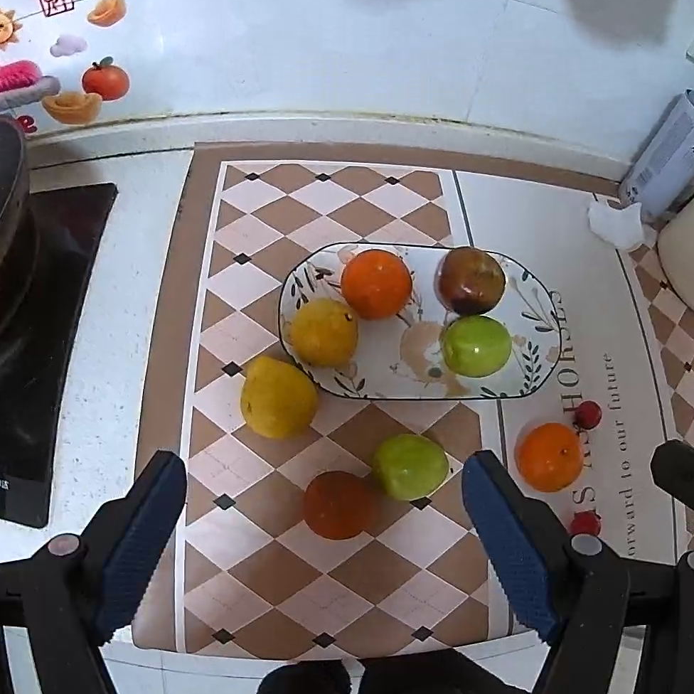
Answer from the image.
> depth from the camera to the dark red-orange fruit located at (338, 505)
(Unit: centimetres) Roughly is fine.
Maybe 30 centimetres.
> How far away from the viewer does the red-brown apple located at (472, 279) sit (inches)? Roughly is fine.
The red-brown apple located at (472, 279) sits about 15 inches away.
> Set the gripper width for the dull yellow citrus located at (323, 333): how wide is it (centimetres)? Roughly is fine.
6 centimetres or so.
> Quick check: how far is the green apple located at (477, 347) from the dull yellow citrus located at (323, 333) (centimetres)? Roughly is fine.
approx 13 centimetres
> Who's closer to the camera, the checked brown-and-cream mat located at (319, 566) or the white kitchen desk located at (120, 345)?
The checked brown-and-cream mat, by the look of it.
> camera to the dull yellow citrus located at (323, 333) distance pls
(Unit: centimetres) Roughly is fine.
Somewhere near 34 centimetres.
